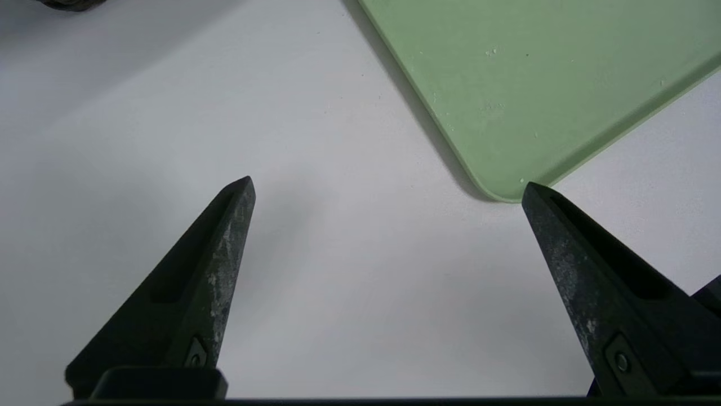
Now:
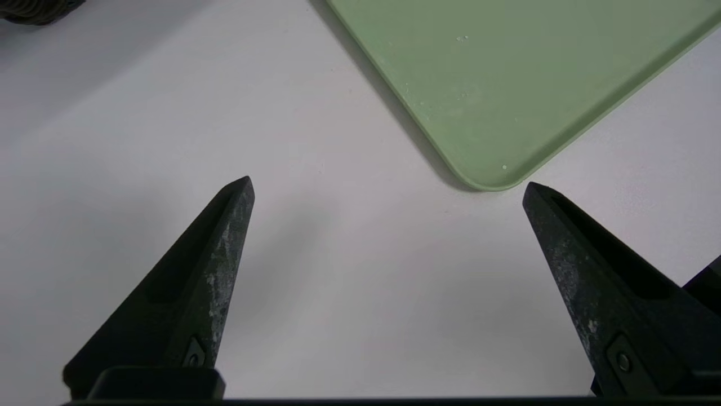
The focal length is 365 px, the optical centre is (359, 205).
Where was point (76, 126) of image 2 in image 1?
[107, 114]
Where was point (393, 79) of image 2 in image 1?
[421, 87]
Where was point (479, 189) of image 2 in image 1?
[496, 200]
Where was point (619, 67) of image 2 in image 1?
[638, 89]
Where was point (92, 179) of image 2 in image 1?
[120, 168]
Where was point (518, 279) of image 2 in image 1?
[527, 288]
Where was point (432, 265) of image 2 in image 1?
[447, 270]
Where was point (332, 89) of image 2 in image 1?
[361, 93]
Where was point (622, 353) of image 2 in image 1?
on the gripper
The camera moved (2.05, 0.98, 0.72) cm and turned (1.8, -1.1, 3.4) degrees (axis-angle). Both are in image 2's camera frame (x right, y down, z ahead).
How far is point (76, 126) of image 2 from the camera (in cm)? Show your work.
Same point in image 1: (107, 114)
Lens distortion: small
Corrected for the turn = (107, 114) rotated by (-1.8, 1.1, -3.4) degrees = (114, 142)
Disparity in x = 114 - 76 = 38 px
Pixels from centre = 114 - 359 = -245 px
Depth = (focal length * move right - pixels from centre * move ahead) / disparity = (365 * 2.05 - (-245) * 0.72) / 38 = (748.25 - (-176.4)) / 38 = 924.65 / 38 = 24.3 cm
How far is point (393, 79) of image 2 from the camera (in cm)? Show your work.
Same point in image 1: (421, 87)
Lens distortion: small
Corrected for the turn = (421, 87) rotated by (-1.8, 1.1, -3.4) degrees = (421, 96)
Disparity in x = 421 - 393 = 28 px
Pixels from centre = 421 - 359 = 62 px
Depth = (focal length * move right - pixels from centre * move ahead) / disparity = (365 * 2.05 - 62 * 0.72) / 28 = (748.25 - 44.64) / 28 = 703.61 / 28 = 25.1 cm
